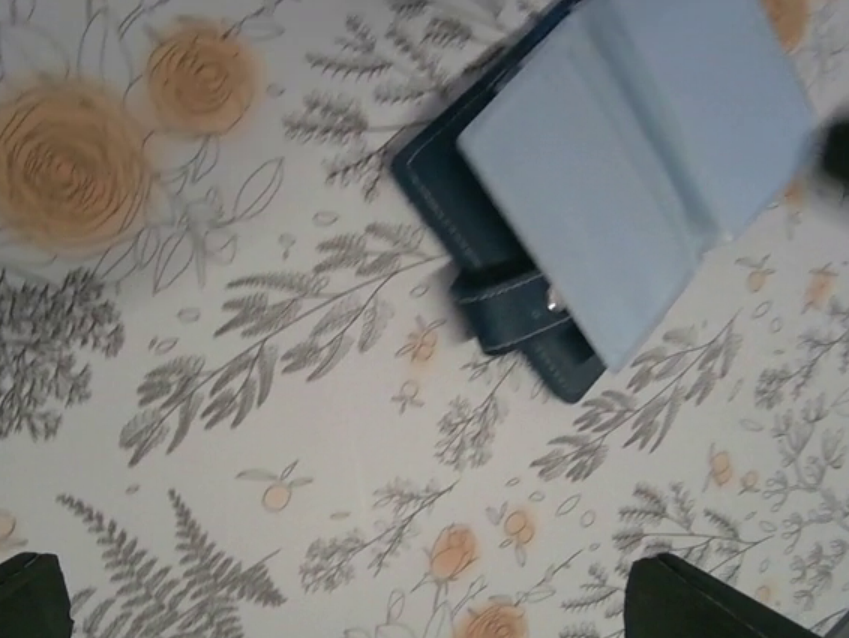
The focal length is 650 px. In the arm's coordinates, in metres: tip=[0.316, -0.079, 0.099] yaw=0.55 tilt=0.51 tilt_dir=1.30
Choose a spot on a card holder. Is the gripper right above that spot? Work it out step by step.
Card holder: pixel (500, 288)
Spot straight below the gripper: (224, 451)
Error right in the image ≈ 0.082 m
Error up in the image ≈ 0.044 m
Image right, in the arm's axes = (cos(yaw), sin(yaw)) = (cos(0.55), sin(0.55)) = (0.853, 0.523)
Image up, in the arm's axes = (-sin(yaw), cos(yaw)) = (-0.523, 0.853)
Move = error right × image right + error up × image up = 0.082 × (0.853, 0.523) + 0.044 × (-0.523, 0.853) = (0.047, 0.080) m
Target = tip + move = (0.316, -0.079) + (0.047, 0.080) = (0.363, 0.001) m
Length of the move = √(0.047² + 0.080²) = 0.093 m
Lined up (within 0.02 m)? 0.093 ≥ 0.02, so no
